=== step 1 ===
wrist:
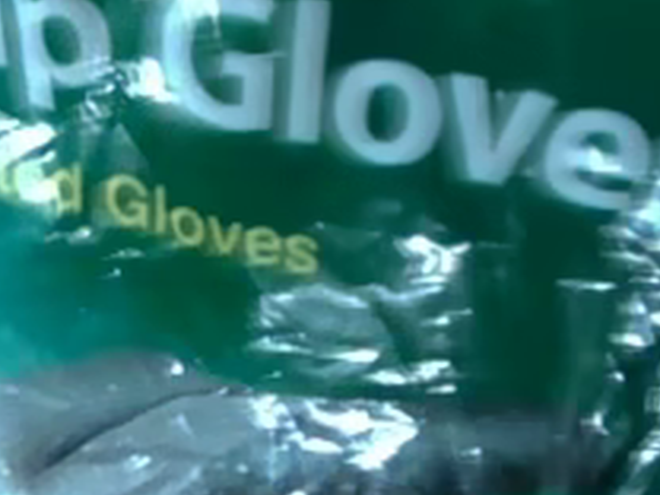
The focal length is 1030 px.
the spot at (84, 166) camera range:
7.2 centimeters
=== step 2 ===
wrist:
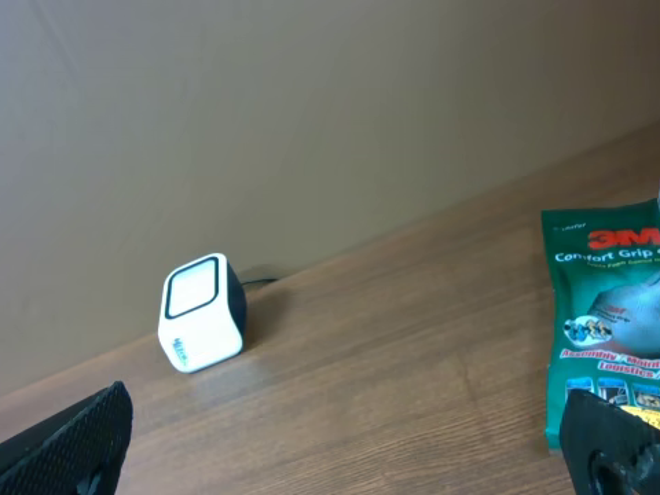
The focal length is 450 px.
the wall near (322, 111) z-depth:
56.4 centimeters
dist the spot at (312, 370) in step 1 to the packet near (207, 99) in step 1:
2.3 centimeters
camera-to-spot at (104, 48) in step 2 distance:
52.0 centimeters
